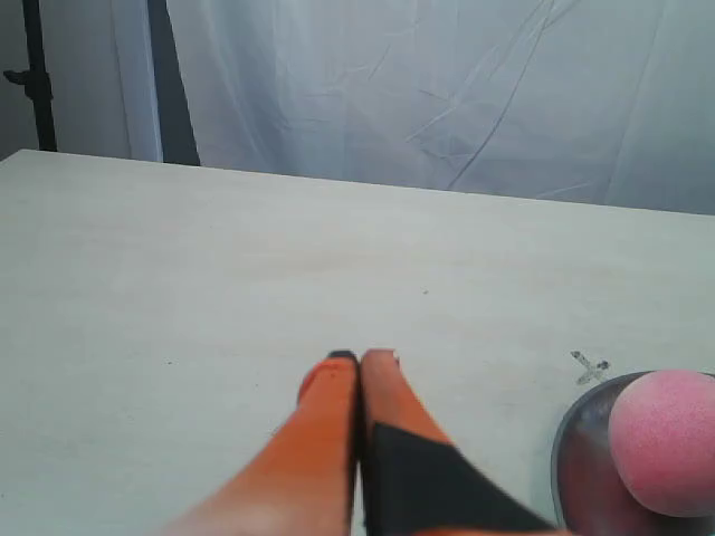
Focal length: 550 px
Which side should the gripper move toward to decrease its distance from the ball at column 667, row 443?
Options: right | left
right
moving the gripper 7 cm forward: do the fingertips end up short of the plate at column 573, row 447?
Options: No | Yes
Yes
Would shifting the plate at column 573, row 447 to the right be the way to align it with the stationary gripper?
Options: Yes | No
No
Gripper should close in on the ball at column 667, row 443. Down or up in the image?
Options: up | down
down
